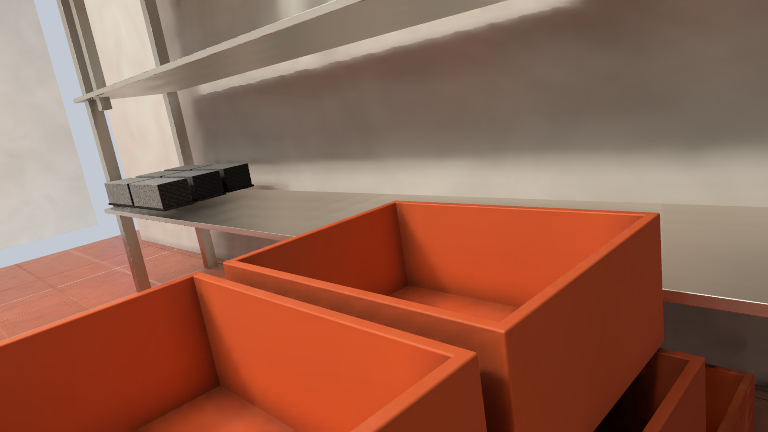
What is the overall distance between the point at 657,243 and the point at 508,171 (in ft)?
2.63

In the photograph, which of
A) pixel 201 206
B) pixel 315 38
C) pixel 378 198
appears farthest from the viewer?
pixel 201 206

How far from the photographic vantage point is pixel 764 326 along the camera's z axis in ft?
3.37

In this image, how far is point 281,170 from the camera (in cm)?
208.2

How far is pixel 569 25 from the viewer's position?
113.8cm

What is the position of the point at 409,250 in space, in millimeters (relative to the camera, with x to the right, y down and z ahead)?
(41, 55, 828)

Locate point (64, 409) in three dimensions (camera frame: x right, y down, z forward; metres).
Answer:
(-0.313, 0.190, 0.508)

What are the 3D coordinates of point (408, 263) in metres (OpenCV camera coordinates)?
(0.040, 0.077, 0.838)

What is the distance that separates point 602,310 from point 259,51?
1.17m

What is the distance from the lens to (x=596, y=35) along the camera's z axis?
3.621ft

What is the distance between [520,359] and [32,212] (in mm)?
4676

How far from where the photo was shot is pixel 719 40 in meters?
0.95

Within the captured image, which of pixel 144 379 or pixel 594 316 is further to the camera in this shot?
pixel 144 379

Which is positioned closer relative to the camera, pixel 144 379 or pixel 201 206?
pixel 144 379

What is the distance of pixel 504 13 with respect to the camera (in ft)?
4.06

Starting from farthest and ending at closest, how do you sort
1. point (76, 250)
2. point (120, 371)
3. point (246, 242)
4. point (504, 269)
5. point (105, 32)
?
point (76, 250) → point (105, 32) → point (246, 242) → point (504, 269) → point (120, 371)

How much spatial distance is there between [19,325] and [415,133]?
1.85 m

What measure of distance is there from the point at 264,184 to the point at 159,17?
2.946ft

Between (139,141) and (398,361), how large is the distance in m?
3.09

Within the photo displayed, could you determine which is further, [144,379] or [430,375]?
[144,379]

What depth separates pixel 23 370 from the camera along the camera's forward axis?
0.48 metres

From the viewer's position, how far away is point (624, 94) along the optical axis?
1096 mm

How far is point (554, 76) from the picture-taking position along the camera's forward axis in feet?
3.91
